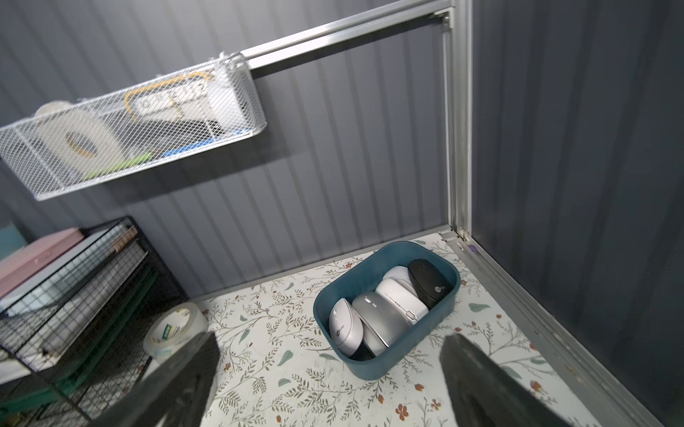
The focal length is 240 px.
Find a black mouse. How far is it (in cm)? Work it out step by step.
Position in the image: (431, 283)
Edges: (415, 290), (438, 269)
Apparent span = sqrt((438 - 415)^2 + (290 - 269)^2) = 31 px
Real span ≈ 5.7 cm
Depth = focal length * real span / apparent span = 240 * 5.7 / 31 = 44.1 cm
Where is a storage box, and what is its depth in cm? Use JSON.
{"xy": [359, 280], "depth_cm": 48.9}
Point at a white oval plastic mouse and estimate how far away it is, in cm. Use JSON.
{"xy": [390, 289], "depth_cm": 44.5}
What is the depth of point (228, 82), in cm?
36.5
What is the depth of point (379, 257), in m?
0.502
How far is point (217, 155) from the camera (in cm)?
51.0
